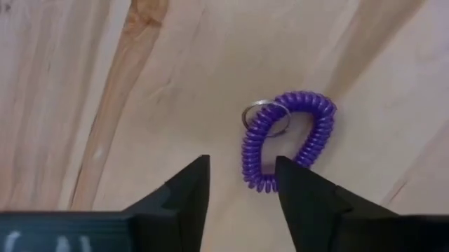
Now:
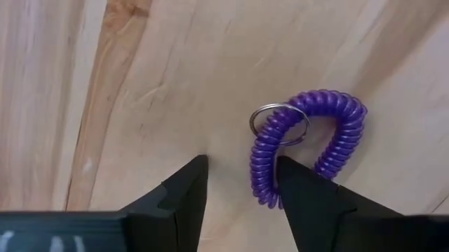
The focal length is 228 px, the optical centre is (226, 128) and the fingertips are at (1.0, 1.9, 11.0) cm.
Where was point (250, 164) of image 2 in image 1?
[242, 152]
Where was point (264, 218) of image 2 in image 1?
[252, 200]
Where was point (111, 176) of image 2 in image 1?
[119, 163]
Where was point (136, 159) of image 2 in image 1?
[142, 147]
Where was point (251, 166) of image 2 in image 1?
[243, 155]
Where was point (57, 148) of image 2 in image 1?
[73, 137]
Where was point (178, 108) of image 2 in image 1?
[181, 105]
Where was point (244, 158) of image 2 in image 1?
[235, 147]
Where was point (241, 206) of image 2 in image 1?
[233, 190]
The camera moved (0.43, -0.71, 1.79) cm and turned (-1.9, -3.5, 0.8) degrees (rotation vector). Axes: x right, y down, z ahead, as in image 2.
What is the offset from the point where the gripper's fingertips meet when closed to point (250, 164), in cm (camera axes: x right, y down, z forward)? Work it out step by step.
In image 1: (242, 152)
Lens distortion: small
Corrected for the turn = (242, 152) rotated by (1.9, 3.5, -0.8) degrees = (256, 144)
Shift in y = 144 - 164 = -20 px
Pixels from centre = 144 - 128 = 16 px
Depth = (focal length × move down - pixels from centre × move ahead) / shift = (228 × (-0.71) - 16 × 1.79) / (-20) = (-161.88 - 28.64) / (-20) = -190.52 / (-20) = 9.5 cm
Right of the camera = (x - centre x) × depth / focal length = (250 - 226) × 9.5 / 228 = 1.0 cm
Down from the camera = (y - centre y) × depth / focal length = (164 - 128) × 9.5 / 228 = 1.5 cm
From the fingertips = (right, down, depth) - fingertips = (1.0, 1.5, 9.5) - (1.0, 1.9, 11.0) = (0.0, -0.4, -1.5) cm
Between the fingers? yes
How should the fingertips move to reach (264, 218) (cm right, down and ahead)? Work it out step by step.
In image 1: (252, 200)
Lens distortion: small
Corrected for the turn = (252, 200) rotated by (1.9, 3.5, -0.8) degrees = (267, 192)
Shift in y = 192 - 218 = -26 px
Pixels from centre = 192 - 128 = 64 px
Depth = (focal length × move down - pixels from centre × move ahead) / shift = (228 × (-0.71) - 64 × 1.79) / (-26) = (-161.88 - 114.56) / (-26) = -276.44 / (-26) = 10.6 cm
Right of the camera = (x - centre x) × depth / focal length = (264 - 226) × 10.6 / 228 = 1.8 cm
Down from the camera = (y - centre y) × depth / focal length = (218 - 128) × 10.6 / 228 = 4.2 cm
From the fingertips = (right, down, depth) - fingertips = (1.8, 4.2, 10.6) - (1.0, 1.9, 11.0) = (0.8, 2.3, -0.4) cm
Between the fingers? no
